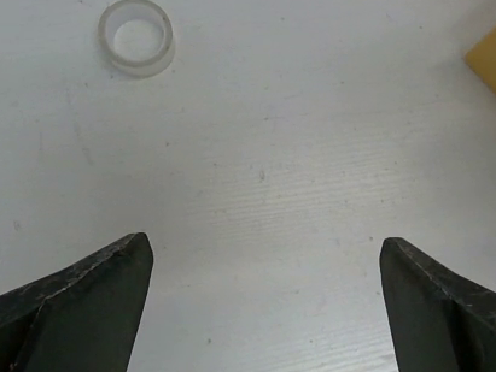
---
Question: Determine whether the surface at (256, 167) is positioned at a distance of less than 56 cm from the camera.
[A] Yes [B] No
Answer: A

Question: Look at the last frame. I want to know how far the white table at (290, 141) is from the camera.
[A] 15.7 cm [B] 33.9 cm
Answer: B

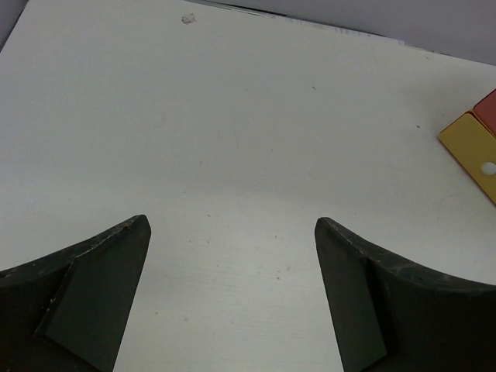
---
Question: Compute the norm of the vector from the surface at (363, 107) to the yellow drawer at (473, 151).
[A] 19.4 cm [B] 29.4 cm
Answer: A

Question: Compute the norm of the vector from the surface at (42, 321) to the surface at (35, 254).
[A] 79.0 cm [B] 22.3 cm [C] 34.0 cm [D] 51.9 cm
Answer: C

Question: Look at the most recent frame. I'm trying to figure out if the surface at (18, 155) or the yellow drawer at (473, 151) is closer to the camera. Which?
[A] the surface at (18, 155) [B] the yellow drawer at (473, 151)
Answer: A

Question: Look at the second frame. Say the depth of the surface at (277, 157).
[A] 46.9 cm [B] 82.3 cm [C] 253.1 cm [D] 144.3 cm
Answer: A

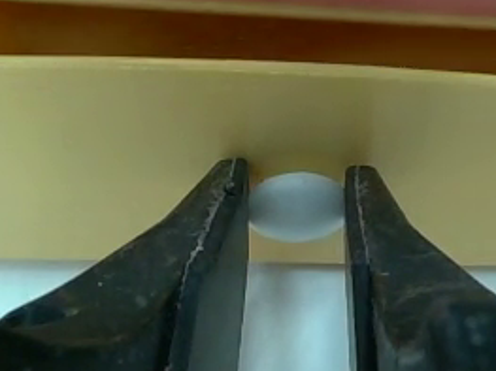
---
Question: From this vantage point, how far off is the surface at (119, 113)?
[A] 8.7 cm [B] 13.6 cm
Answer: B

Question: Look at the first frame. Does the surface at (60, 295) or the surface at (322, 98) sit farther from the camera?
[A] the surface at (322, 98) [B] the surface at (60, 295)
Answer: A

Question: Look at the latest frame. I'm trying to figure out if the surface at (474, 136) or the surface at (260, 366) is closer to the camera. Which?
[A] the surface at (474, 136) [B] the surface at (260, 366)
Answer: B

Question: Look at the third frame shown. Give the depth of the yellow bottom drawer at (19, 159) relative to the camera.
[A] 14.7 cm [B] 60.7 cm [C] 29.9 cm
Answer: A

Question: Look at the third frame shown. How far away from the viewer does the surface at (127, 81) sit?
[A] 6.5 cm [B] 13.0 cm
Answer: B

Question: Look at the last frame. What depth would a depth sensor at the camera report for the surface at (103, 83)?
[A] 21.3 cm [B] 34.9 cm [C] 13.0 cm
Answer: C

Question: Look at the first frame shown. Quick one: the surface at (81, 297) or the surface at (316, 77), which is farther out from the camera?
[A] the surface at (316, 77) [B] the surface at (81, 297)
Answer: A

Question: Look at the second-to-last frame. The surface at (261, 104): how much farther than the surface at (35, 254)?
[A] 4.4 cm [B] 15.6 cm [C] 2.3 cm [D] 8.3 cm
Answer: B

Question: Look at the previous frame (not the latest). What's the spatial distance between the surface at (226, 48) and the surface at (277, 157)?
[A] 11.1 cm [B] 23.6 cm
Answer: B

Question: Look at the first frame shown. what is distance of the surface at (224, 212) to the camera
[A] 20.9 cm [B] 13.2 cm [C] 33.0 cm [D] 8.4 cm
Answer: C

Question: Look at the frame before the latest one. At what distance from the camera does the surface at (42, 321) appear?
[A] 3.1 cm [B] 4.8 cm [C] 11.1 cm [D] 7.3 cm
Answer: D

